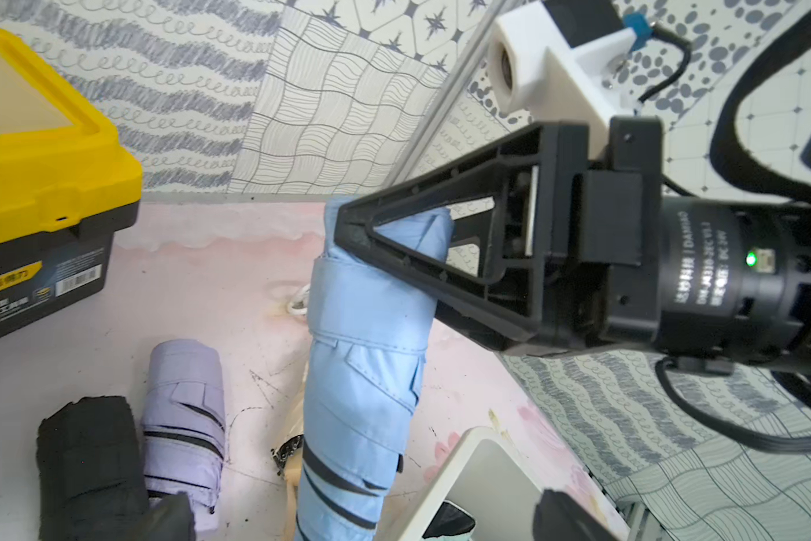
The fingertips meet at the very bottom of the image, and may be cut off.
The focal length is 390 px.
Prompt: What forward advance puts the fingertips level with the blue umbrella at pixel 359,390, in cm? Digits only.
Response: 5.8

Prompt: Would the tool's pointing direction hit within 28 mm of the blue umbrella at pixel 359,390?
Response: yes

